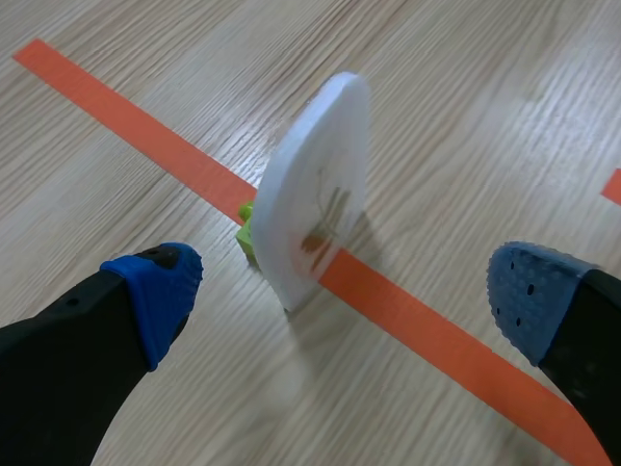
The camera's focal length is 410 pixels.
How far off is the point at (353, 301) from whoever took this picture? 18.0 cm
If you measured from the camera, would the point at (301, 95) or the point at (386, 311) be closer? the point at (386, 311)
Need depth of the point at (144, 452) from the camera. 16.2 cm
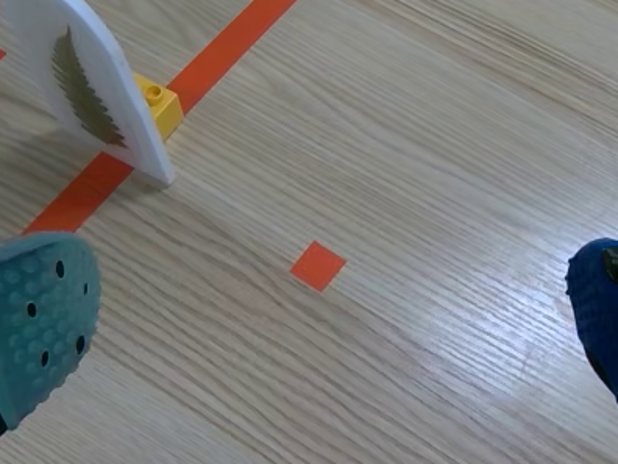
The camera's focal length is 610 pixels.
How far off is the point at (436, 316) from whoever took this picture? 29.0 cm
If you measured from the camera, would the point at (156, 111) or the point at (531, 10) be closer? the point at (156, 111)
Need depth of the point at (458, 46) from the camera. 36.1 cm
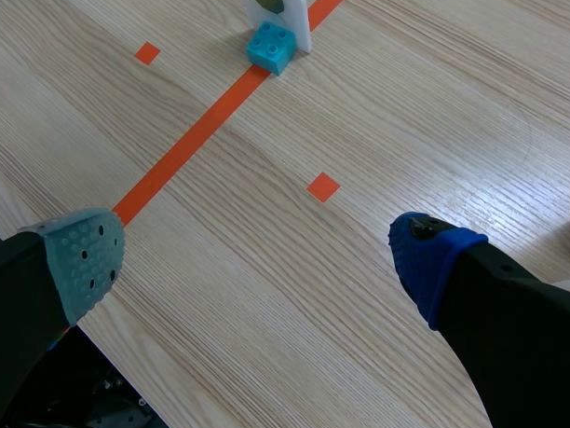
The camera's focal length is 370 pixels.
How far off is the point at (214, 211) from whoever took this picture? 30.3 cm
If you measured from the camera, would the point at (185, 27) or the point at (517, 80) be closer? the point at (517, 80)
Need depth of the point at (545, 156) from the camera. 28.9 cm
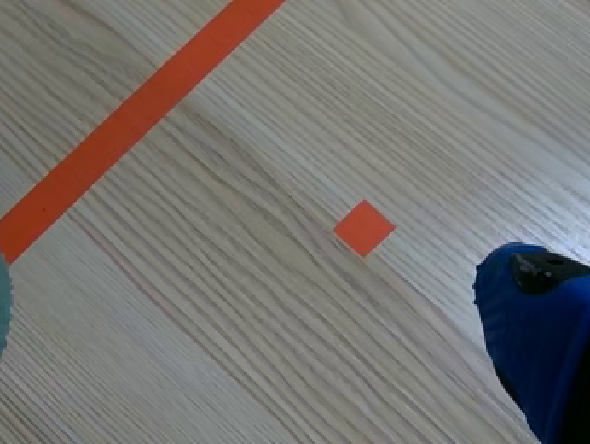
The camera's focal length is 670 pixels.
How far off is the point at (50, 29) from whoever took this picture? 33.8 cm
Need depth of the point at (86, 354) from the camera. 28.8 cm
